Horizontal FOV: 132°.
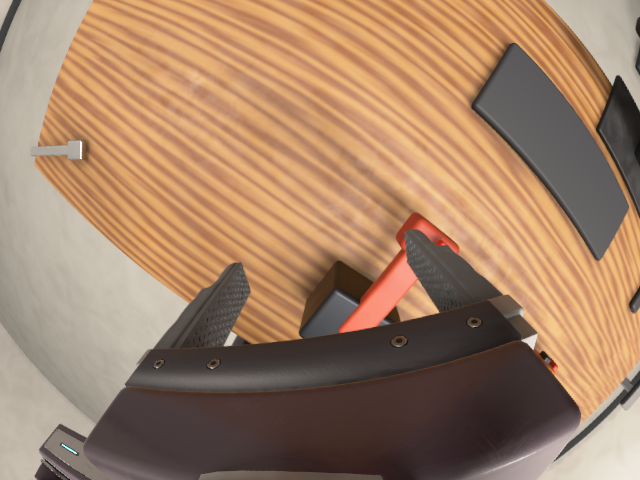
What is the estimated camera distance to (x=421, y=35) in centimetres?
32.7

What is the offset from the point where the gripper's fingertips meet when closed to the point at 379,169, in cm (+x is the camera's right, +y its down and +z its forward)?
(8.6, -12.1, 21.6)

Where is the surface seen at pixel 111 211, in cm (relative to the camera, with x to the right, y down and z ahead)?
(-42.8, -5.9, 45.9)

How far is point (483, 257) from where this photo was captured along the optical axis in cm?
42.9

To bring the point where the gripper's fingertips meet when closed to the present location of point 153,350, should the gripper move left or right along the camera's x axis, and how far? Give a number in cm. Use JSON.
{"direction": "left", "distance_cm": 6.0}

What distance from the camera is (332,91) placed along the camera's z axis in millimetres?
370

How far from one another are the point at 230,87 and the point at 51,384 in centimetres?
473.9

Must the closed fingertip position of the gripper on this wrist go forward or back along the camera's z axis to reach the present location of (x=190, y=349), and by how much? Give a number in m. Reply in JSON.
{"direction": "back", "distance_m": 0.108}

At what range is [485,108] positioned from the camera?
0.334 m

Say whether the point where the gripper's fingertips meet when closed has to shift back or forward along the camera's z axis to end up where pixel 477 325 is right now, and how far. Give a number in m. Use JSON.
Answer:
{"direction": "back", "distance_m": 0.124}

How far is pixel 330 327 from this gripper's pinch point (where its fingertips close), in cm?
21.2

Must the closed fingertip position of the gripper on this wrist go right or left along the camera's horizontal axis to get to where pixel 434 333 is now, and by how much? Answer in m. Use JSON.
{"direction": "right", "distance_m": 0.026}

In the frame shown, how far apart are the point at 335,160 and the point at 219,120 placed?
19.6 cm

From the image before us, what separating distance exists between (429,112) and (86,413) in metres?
4.626

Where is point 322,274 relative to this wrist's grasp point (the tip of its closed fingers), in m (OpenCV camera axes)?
(0.001, 0.042, 0.276)

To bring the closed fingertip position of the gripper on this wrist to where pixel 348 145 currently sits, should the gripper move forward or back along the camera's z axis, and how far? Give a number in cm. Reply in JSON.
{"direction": "forward", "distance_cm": 20.8}

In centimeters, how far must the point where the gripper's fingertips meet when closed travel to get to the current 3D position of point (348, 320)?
20.0

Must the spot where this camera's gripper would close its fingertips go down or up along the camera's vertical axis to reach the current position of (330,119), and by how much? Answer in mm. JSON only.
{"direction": "up", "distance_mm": 193}

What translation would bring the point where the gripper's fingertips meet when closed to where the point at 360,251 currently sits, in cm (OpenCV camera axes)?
(6.2, 0.3, 25.8)

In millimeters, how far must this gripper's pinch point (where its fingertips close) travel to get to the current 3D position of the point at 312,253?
266
